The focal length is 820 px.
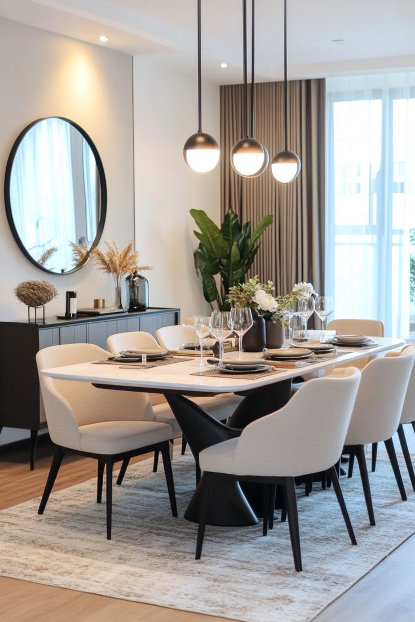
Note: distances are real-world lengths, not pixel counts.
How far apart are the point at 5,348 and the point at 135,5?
245 cm

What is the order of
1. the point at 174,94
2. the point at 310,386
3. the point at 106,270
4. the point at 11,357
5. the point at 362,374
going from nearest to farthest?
the point at 310,386 < the point at 362,374 < the point at 11,357 < the point at 106,270 < the point at 174,94

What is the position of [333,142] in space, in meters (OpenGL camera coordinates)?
(1.15, 1.53, -7.48)

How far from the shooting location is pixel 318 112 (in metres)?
7.50

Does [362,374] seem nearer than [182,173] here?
Yes

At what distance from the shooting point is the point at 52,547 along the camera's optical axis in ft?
11.3

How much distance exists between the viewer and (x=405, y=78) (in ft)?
23.5

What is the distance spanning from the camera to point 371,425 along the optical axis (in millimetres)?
3699

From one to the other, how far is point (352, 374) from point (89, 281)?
118 inches

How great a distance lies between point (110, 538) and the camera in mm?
3533

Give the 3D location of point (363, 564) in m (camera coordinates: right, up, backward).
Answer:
(0.62, -1.00, -3.24)

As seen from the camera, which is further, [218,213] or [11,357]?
[218,213]

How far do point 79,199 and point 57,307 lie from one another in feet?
2.67

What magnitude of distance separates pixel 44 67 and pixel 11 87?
0.39m

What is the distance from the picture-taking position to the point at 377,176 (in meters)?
7.35

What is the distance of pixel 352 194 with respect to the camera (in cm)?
746

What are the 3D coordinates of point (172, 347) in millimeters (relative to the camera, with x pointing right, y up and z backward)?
(-215, -226, -5016)

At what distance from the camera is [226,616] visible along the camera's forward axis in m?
2.78

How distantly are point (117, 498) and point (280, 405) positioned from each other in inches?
39.1

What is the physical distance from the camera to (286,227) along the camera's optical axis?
7.62m

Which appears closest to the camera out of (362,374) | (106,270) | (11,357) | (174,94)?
(362,374)

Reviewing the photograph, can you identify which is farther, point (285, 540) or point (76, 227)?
point (76, 227)

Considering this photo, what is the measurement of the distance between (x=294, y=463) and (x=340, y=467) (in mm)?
1522
